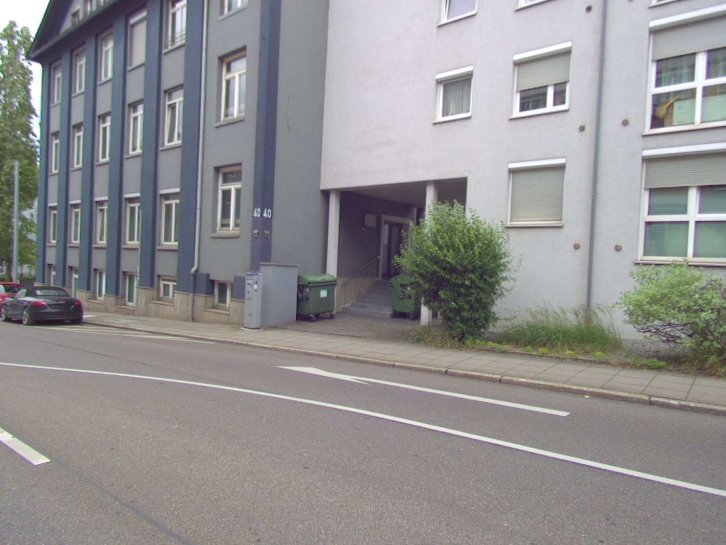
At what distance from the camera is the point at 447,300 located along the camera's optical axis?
10945 mm

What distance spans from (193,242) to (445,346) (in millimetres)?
10350

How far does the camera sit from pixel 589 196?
1167 centimetres

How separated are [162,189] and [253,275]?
739 cm

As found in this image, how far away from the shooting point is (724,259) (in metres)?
10.3

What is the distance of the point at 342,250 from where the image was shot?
18.1 m

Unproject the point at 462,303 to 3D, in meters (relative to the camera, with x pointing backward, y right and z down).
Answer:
(-10.55, 2.10, 0.64)

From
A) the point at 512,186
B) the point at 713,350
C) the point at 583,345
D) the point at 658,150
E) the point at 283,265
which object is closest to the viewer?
the point at 713,350

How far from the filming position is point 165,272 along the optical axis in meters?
18.5

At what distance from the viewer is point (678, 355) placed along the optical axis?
29.9 ft

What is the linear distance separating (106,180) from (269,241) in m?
11.5

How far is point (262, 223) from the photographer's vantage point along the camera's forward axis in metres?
14.9

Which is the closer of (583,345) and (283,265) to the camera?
(583,345)

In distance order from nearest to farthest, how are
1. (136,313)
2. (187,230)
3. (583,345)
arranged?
(583,345) < (187,230) < (136,313)

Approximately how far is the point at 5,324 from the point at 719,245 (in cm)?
2141

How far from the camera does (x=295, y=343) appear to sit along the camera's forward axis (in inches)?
466

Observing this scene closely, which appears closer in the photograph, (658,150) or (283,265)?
(658,150)

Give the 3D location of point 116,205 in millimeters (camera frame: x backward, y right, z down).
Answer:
(-20651, -10766, -2830)

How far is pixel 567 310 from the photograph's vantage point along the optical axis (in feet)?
35.8

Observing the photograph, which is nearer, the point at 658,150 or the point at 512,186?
the point at 658,150

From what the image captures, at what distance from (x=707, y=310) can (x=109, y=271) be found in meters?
21.1

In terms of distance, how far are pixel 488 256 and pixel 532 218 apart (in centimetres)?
269

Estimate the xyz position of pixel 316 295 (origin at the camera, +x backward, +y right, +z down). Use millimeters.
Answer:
(-15189, -1473, 701)
